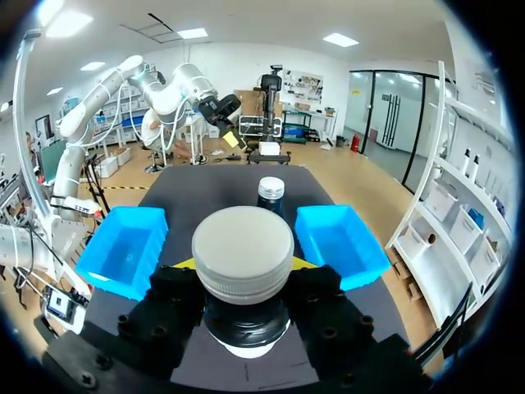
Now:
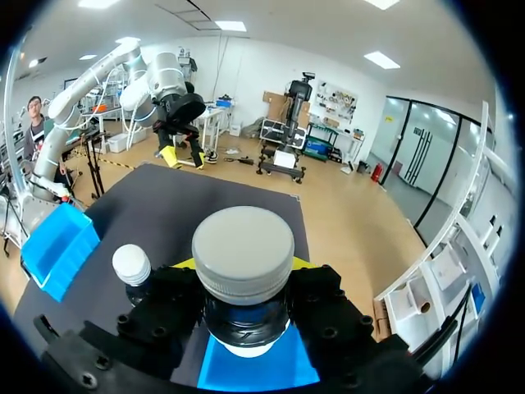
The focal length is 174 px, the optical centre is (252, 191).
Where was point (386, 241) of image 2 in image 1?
[380, 200]
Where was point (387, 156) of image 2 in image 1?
[361, 126]
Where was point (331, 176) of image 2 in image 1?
[314, 155]
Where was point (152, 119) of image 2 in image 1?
[181, 122]
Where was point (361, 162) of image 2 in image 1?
[338, 136]
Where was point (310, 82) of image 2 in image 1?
[279, 73]
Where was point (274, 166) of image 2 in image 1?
[262, 156]
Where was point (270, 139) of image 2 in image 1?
[249, 133]
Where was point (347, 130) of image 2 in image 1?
[319, 111]
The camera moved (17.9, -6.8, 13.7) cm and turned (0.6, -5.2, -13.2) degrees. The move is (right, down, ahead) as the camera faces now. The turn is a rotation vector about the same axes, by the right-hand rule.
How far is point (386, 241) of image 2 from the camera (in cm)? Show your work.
Same point in image 1: (380, 200)
Lens distortion: too large to triangulate
Estimated depth ≈ 166.7 cm
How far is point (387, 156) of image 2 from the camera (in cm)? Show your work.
Same point in image 1: (361, 126)
Lens distortion: too large to triangulate
Estimated depth ≈ 315.8 cm
